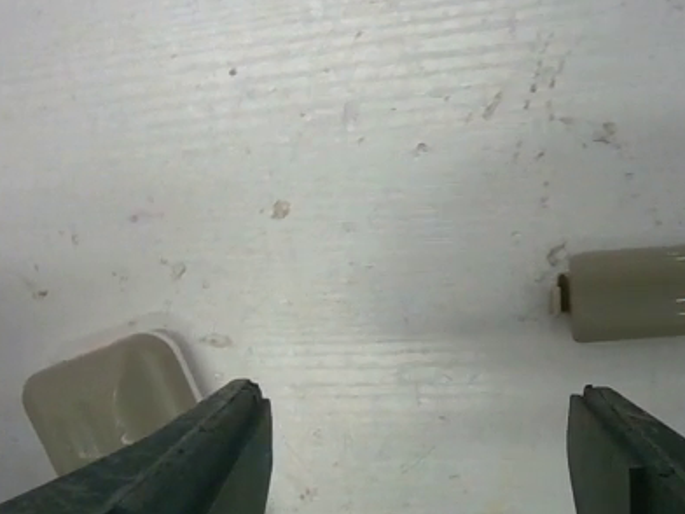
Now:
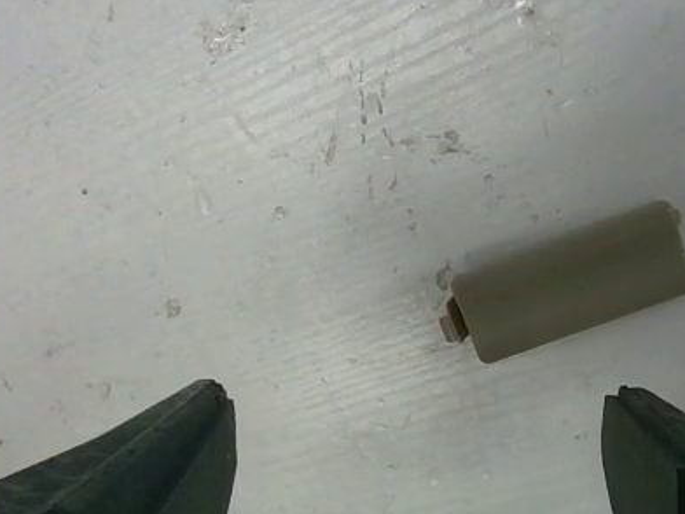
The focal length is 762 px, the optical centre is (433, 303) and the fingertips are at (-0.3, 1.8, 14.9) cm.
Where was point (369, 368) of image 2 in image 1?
[455, 318]
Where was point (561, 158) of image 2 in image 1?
out of view
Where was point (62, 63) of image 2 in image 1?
out of view
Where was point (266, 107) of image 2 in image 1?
[445, 48]
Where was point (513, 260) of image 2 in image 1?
[631, 255]
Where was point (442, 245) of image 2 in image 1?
[565, 224]
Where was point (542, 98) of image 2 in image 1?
out of view
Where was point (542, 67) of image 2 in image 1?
out of view
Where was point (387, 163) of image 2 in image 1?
[540, 134]
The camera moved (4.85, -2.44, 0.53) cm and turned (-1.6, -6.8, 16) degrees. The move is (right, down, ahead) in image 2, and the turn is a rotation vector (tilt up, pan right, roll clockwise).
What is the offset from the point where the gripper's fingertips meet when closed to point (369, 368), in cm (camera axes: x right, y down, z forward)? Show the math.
In image 1: (455, 318)
Lens distortion: small
With the camera's turn undone = (455, 318) rotated by (1.6, 6.8, -16) degrees = (545, 278)
Parallax in x = 545 - 369 = 176 px
Pixels from centre = 545 - 433 = 112 px
Depth = (focal length · move right - pixels from centre · move ahead) / parallax = (762 · 4.85 - 112 · 0.53) / 176 = (3695.7 - 59.36) / 176 = 3636.34 / 176 = 20.7 cm
Right of the camera = (x - centre x) · depth / focal length = (369 - 433) · 20.7 / 762 = -1.7 cm
Down from the camera = (y - centre y) · depth / focal length = (368 - 303) · 20.7 / 762 = 1.8 cm
From the fingertips = (right, down, depth) - fingertips = (-1.7, 1.8, 20.7) - (-0.3, 1.8, 14.9) = (-1.4, 0.0, 5.8) cm
Between the fingers? no
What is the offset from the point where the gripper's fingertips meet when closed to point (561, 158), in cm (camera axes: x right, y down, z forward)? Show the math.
In image 1: out of view, so can't triangulate
Depth ≈ 18.1 cm
Right of the camera = (x - centre x) · depth / focal length = (561 - 433) · 18.1 / 762 = 3.0 cm
Down from the camera = (y - centre y) · depth / focal length = (158 - 303) · 18.1 / 762 = -3.4 cm
From the fingertips = (right, down, depth) - fingertips = (3.0, -3.4, 18.1) - (-0.3, 1.8, 14.9) = (3.3, -5.2, 3.2) cm
Between the fingers? no
